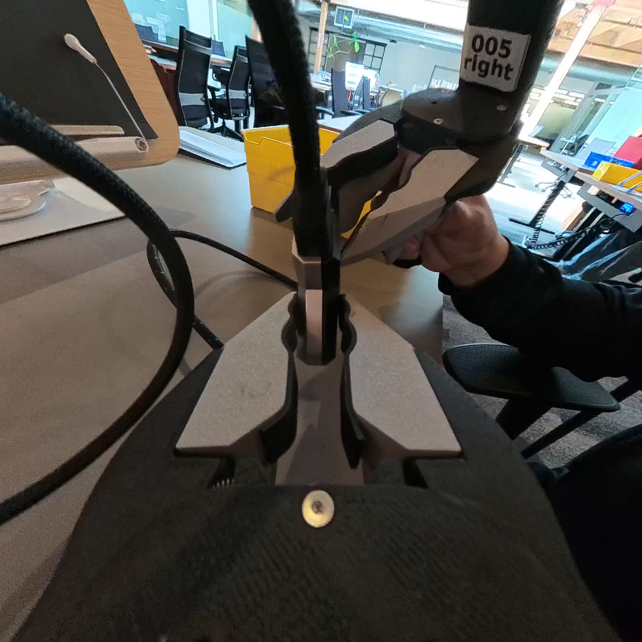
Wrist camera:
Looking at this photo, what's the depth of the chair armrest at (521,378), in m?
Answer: Approximately 0.348m
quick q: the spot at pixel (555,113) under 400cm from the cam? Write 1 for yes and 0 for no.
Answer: 0
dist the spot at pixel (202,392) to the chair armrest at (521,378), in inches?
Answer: Approximately 15.8in
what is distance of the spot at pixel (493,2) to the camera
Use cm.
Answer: Approximately 14.1cm
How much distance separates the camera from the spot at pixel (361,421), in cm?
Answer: Approximately 7.0cm
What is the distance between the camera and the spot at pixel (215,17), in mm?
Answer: Approximately 4995mm
